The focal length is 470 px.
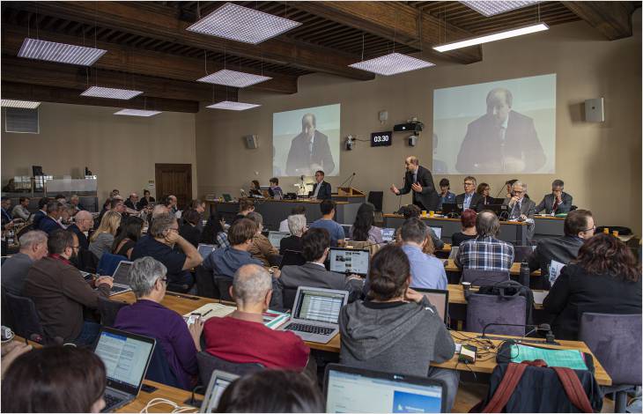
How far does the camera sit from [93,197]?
1342cm

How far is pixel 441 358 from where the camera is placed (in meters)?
2.19

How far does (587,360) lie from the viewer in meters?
2.16

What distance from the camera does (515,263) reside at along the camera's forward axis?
4723 mm

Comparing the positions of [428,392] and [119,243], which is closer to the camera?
[428,392]

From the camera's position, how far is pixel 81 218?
5645 millimetres

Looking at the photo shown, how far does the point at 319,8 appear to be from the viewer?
6207 mm

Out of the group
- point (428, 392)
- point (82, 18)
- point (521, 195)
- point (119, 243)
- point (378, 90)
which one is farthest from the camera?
point (378, 90)

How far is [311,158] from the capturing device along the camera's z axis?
41.4 feet

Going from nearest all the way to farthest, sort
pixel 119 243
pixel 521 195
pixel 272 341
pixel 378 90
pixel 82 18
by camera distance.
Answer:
pixel 272 341 < pixel 119 243 < pixel 82 18 < pixel 521 195 < pixel 378 90

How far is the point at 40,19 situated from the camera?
793 cm

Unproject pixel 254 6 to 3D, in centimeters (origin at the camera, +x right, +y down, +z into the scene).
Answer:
(-101, -303, 714)

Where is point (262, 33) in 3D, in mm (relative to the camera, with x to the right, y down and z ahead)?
(-794, -2313, 6297)

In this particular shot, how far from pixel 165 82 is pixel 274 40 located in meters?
4.88

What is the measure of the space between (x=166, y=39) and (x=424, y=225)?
20.4 ft

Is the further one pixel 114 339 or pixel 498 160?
pixel 498 160

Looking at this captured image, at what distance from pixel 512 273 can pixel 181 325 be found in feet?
10.2

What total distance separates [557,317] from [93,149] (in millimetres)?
14268

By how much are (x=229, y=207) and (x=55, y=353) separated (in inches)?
457

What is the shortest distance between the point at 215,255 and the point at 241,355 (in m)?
1.96

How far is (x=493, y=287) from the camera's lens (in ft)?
10.1

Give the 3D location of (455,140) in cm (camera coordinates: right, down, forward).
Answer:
(279, -138, 980)

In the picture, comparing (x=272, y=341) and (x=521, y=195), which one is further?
(x=521, y=195)
